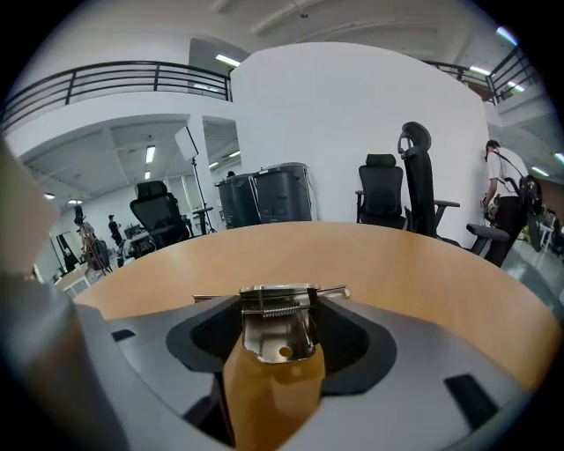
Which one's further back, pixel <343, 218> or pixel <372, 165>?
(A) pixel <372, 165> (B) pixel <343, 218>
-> (B) pixel <343, 218>
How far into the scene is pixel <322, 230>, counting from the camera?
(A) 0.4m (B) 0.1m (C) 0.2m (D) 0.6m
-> (A) 0.4m
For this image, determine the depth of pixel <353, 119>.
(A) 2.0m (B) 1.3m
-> (B) 1.3m
